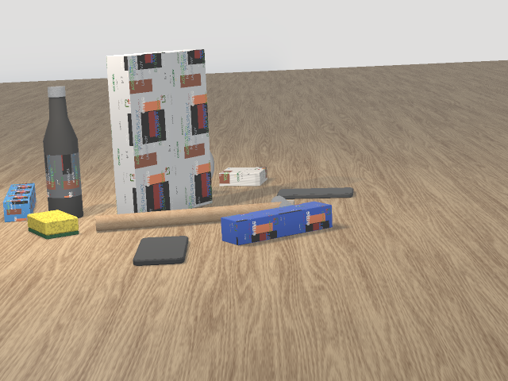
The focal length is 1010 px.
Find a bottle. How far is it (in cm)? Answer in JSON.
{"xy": [62, 158], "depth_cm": 174.0}
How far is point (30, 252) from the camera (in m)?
1.519
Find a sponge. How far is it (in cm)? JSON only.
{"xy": [52, 224], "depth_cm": 161.0}
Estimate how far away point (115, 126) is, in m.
1.706
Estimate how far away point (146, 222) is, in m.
1.652
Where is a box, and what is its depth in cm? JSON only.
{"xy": [19, 202], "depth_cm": 176.3}
